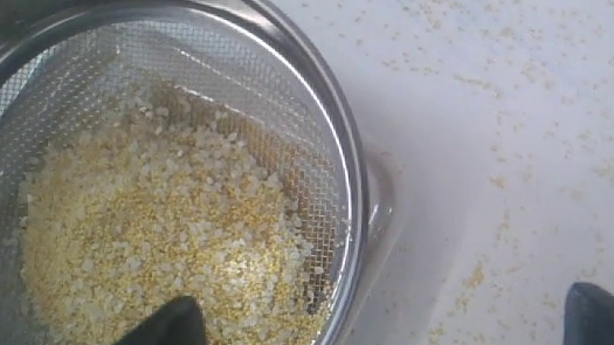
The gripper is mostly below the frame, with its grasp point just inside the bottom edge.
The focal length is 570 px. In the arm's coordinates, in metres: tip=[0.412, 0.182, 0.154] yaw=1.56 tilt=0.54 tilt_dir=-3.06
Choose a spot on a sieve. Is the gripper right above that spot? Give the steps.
Sieve: pixel (105, 29)
Where the gripper would land: (387, 313)
Error right in the image ~ -0.129 m
Error up in the image ~ 0.126 m
Image right, in the arm's axes = (cos(yaw), sin(yaw)) = (cos(1.56), sin(1.56)) = (0.011, 1.000)
Image up, in the arm's axes = (-sin(yaw), cos(yaw)) = (-1.000, 0.011)
Move = error right * image right + error up * image up = -0.129 * (0.011, 1.000) + 0.126 * (-1.000, 0.011) = (-0.127, -0.128) m
Goal = tip + move = (0.412, 0.182) + (-0.127, -0.128) = (0.285, 0.054) m
Length of the move = sqrt((-0.127)**2 + (-0.128)**2) = 0.180 m
Lined up (within 0.02 m)? 0.180 >= 0.02, so no
